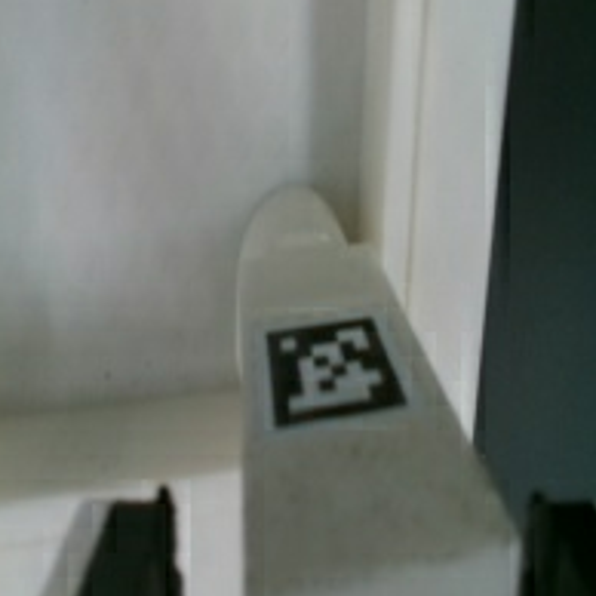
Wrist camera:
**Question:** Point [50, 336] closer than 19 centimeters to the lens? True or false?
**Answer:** true

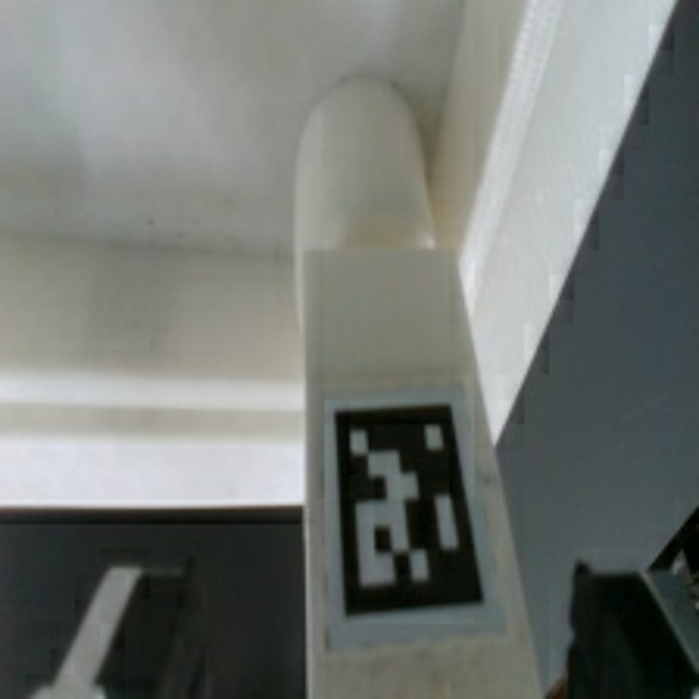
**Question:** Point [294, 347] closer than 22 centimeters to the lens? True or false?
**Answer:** true

